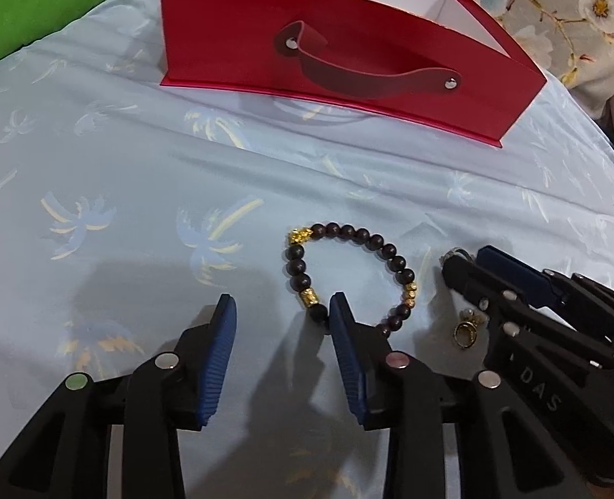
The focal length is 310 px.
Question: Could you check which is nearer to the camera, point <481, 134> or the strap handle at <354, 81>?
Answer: The strap handle at <354, 81>.

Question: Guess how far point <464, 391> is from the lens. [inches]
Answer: Roughly 2.9 inches.

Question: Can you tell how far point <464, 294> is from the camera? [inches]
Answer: Roughly 5.6 inches.

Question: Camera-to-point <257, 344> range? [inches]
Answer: Roughly 5.0 inches.

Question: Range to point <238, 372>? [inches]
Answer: Roughly 4.7 inches.

